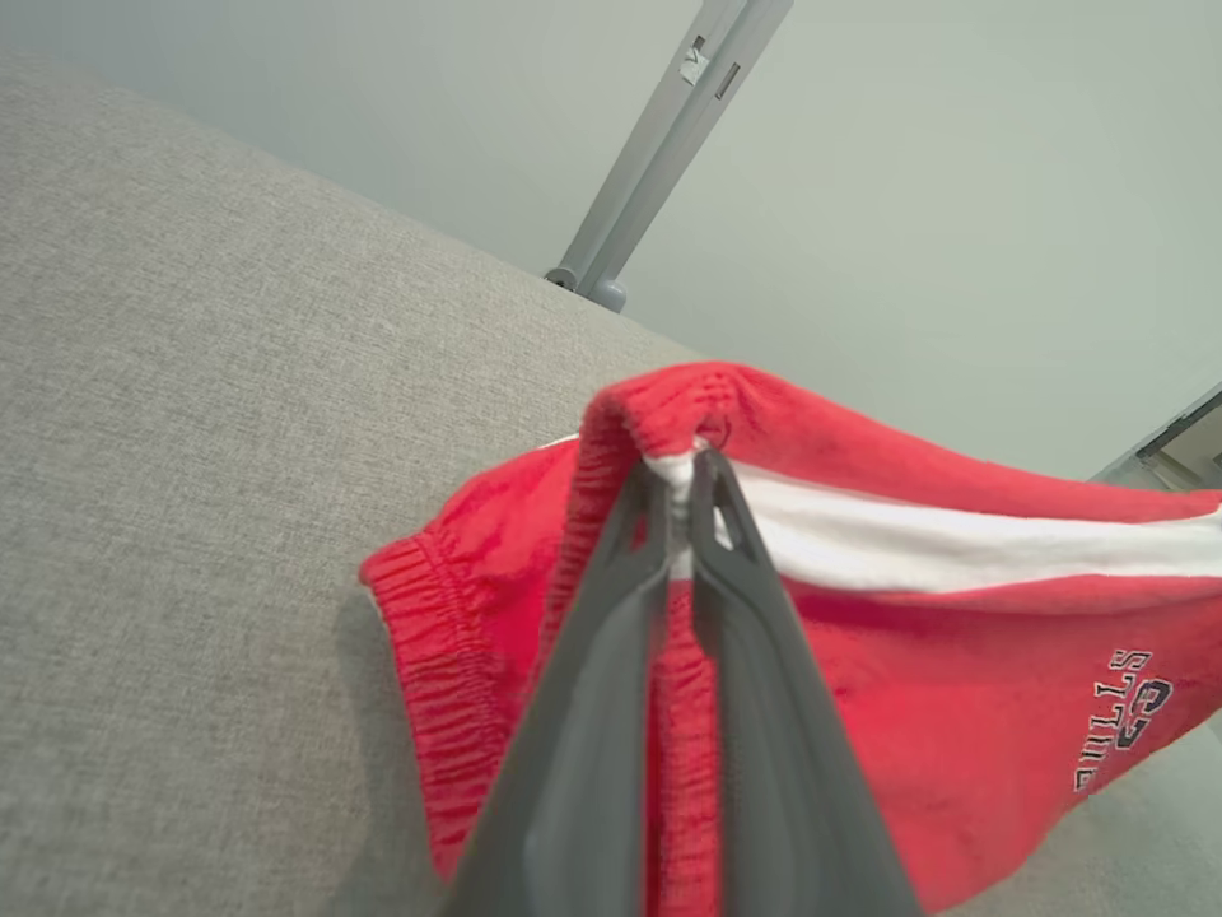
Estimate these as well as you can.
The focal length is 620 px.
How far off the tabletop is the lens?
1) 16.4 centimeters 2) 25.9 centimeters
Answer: 1
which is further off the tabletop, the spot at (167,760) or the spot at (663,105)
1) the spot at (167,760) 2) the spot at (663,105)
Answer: 2
